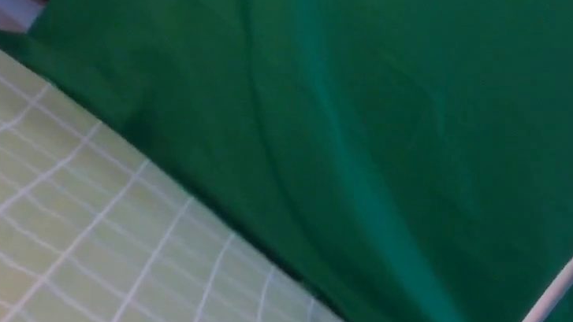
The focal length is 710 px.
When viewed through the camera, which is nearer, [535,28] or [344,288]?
[535,28]

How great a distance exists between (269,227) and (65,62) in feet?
0.767

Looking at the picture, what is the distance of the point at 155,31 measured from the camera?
655 millimetres

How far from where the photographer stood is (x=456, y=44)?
1.990 ft

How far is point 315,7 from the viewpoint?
625 millimetres

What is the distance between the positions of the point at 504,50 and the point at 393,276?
0.227 m

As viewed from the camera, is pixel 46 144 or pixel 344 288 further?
pixel 344 288

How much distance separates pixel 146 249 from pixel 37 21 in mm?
250

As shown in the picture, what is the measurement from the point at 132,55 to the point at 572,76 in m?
0.385

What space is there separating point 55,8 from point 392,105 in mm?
307

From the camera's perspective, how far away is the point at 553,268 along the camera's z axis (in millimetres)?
637

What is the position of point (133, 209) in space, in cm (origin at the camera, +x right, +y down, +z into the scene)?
(-12.2, 4.0, 59.3)

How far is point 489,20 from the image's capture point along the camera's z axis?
59.3 cm

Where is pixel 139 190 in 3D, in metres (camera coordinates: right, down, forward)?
(-0.125, 0.026, 0.628)

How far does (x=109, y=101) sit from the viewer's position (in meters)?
0.674

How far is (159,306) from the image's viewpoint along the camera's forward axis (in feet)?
1.640

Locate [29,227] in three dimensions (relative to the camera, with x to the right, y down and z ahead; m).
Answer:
(-0.165, 0.044, 0.484)

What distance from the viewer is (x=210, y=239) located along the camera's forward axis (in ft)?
2.084

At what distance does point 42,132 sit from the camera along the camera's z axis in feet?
1.980

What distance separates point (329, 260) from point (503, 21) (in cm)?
26.7
